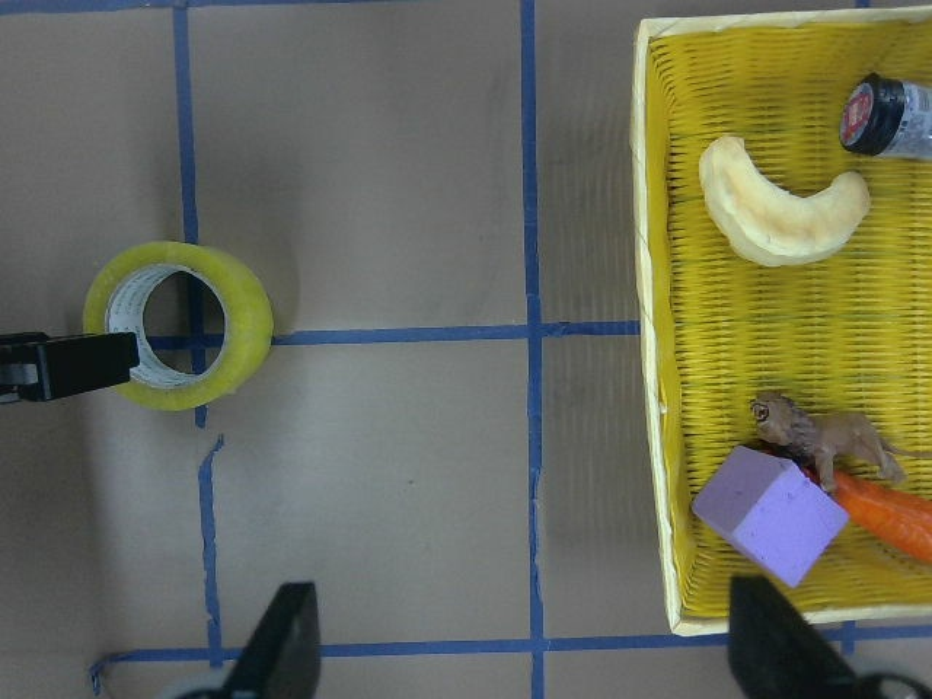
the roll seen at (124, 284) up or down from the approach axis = up
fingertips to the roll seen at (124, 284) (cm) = 37.4
